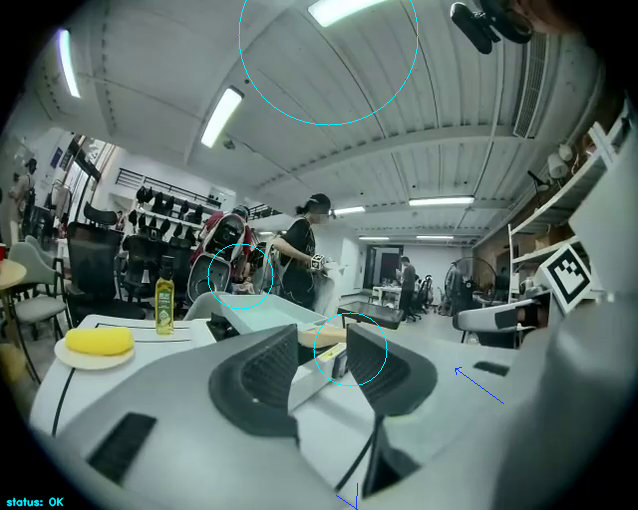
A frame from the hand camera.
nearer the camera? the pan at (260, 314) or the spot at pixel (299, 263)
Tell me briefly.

That's the pan at (260, 314).

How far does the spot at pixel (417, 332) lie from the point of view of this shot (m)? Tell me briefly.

Roughly 2.44 m.

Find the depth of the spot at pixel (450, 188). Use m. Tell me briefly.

The spot at pixel (450, 188) sits about 2.23 m away.

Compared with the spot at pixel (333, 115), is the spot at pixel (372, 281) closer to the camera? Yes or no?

No

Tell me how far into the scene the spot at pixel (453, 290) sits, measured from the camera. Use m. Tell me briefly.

3.59 m.

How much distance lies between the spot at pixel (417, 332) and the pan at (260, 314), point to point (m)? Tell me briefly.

About 3.25 m, straight-line.

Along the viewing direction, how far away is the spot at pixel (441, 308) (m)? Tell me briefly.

About 4.06 m from the camera.

